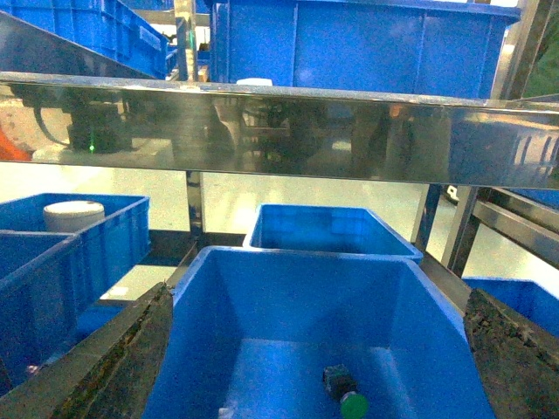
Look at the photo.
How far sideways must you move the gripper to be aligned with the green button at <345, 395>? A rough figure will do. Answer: right 7 centimetres
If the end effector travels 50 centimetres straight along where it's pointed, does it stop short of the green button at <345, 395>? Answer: no
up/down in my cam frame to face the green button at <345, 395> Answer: down
